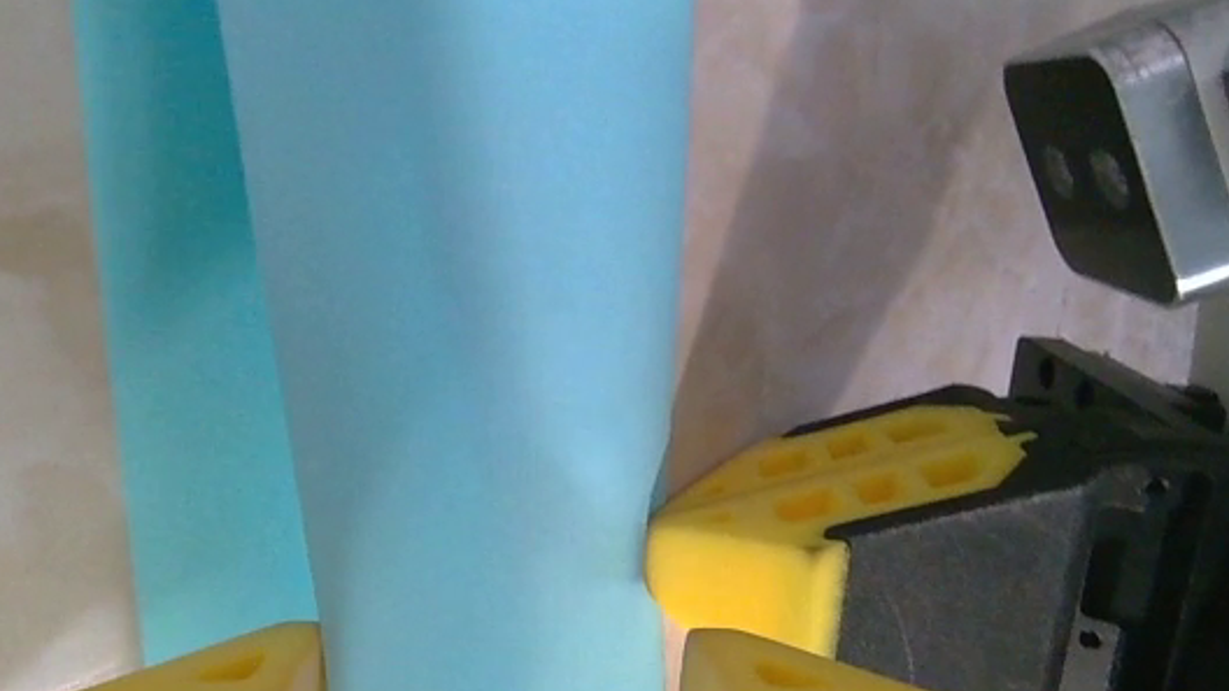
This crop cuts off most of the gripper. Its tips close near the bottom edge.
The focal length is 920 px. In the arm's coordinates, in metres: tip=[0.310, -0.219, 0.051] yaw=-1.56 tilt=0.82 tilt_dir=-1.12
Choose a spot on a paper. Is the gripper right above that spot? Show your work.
Paper: pixel (457, 61)
Going straight down, the gripper lands at: (315, 570)
Gap right in the image ≈ 0.022 m
Gap up in the image ≈ 0.066 m
Image right, in the arm's axes = (cos(yaw), sin(yaw)) = (cos(-1.56), sin(-1.56)) = (0.011, -1.000)
Image up, in the arm's axes = (-sin(yaw), cos(yaw)) = (1.000, 0.011)
Move = gap right × image right + gap up × image up = 0.022 × (0.011, -1.000) + 0.066 × (1.000, 0.011) = (0.066, -0.021) m
New position = tip + move = (0.310, -0.219) + (0.066, -0.021) = (0.376, -0.240) m
Length of the move = √(0.066² + (-0.021)²) = 0.069 m
Lined up (within 0.02 m)? 0.069 ≥ 0.02, so no
